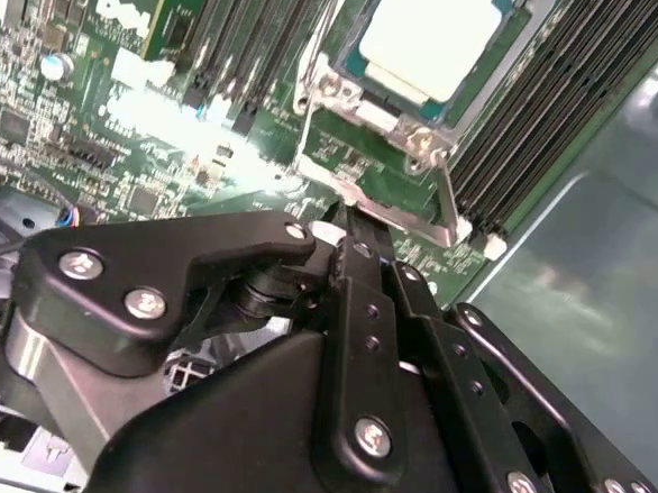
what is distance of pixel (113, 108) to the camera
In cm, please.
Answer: 18.2
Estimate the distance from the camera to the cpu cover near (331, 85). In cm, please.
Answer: 17.6
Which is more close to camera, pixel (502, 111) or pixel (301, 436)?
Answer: pixel (301, 436)
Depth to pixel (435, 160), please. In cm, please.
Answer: 19.6
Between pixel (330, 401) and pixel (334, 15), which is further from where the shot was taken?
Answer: pixel (334, 15)
